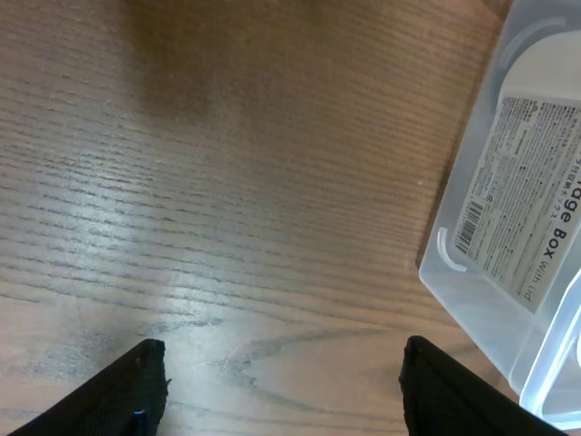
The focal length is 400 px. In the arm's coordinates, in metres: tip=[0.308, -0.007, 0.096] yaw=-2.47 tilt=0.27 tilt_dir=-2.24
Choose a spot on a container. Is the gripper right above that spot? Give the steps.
Container: pixel (540, 267)
Going straight down, the gripper lands at: (219, 206)
Offset right in the picture ≈ 0.107 m
Offset up in the picture ≈ -0.002 m
Picture right, in the arm's axes = (cos(yaw), sin(yaw)) = (cos(-2.47), sin(-2.47)) = (-0.783, -0.622)
Picture up, in the arm's axes = (-sin(yaw), cos(yaw)) = (0.622, -0.783)
Move = offset right · picture right + offset up · picture up = 0.107 · (-0.783, -0.622) + (-0.002) · (0.622, -0.783) = (-0.085, -0.065) m
Goal = tip + move = (0.308, -0.007) + (-0.085, -0.065) = (0.223, -0.072) m
Distance to move = √((-0.085)² + (-0.065)²) = 0.107 m
Lined up (within 0.02 m)? 0.107 ≥ 0.02, so no
